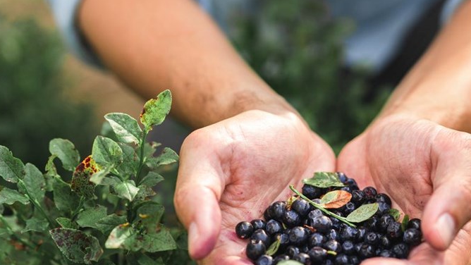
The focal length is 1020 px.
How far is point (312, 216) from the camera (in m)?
0.649
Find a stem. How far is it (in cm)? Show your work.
Position in the image: (321, 208)
Endpoints: (289, 188), (353, 227)
Size in pixels = √((353 − 289)² + (227 − 188)²) = 75 px
Physical size ≈ 4.8 cm
Depth = focal length × physical size ÷ size in pixels = 1020 × 4.8 ÷ 75 = 65.3 cm
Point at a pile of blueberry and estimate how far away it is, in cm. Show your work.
Position in the image: (330, 235)
Endpoints: (240, 237), (419, 228)
Size in pixels = √((419 − 240)² + (237 − 228)²) = 179 px
Physical size ≈ 11.3 cm
Depth = focal length × physical size ÷ size in pixels = 1020 × 11.3 ÷ 179 = 64.4 cm
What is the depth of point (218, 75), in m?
0.789
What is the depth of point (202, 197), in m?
0.570
